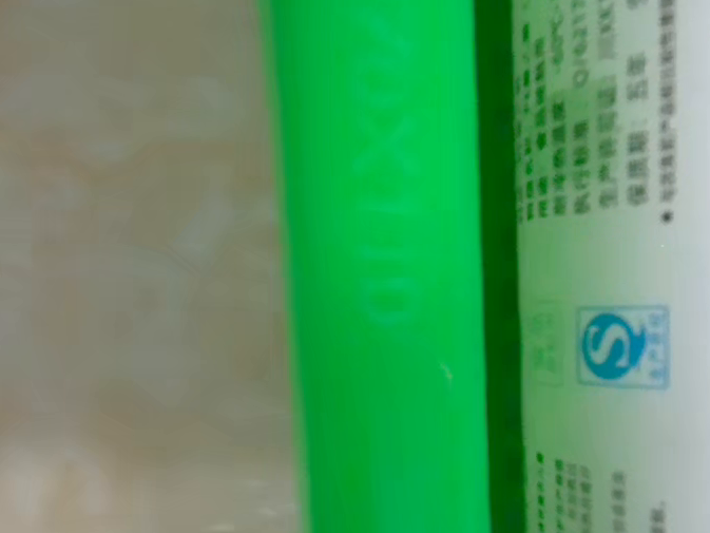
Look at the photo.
Prompt: whats closer to the camera the spot at (x=7, y=0) or the spot at (x=548, y=103)
Response: the spot at (x=548, y=103)

Prompt: whats closer to the camera the spot at (x=127, y=401) or the spot at (x=660, y=322)
Response: the spot at (x=660, y=322)

Prompt: Measure how far the spot at (x=7, y=0) and the spot at (x=660, y=322) are from each other.
Response: 5.1 inches

Prompt: How far into the scene is the spot at (x=228, y=350), counting from the camera?
Response: 5.8 inches

Prompt: What's the 3D distance the spot at (x=127, y=401) to the spot at (x=228, y=350)?
Response: 0.9 inches

Prompt: Give the depth of the spot at (x=189, y=54) relative to the camera.
Response: 5.8 inches

